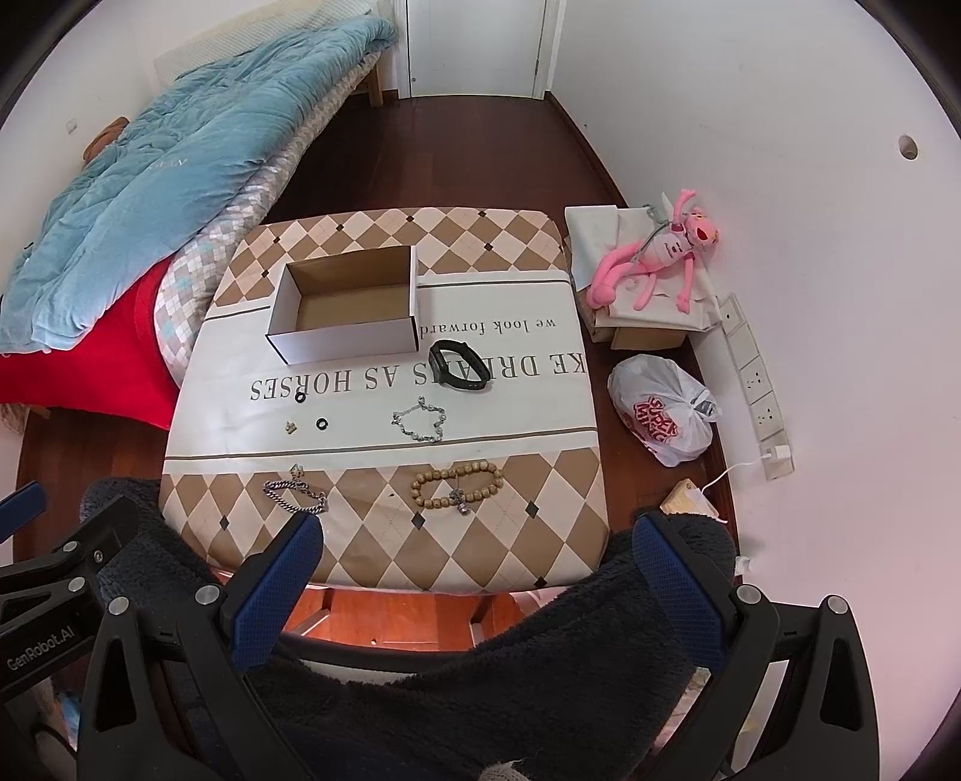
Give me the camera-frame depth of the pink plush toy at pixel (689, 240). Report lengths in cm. 75.7 centimetres
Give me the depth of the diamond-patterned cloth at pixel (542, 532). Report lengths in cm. 37.9 centimetres
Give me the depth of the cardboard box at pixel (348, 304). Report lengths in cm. 48.1 centimetres
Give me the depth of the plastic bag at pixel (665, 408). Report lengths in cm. 74.5 centimetres
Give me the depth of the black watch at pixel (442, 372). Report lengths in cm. 41.9 centimetres
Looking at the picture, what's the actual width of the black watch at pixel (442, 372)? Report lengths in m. 0.072 metres
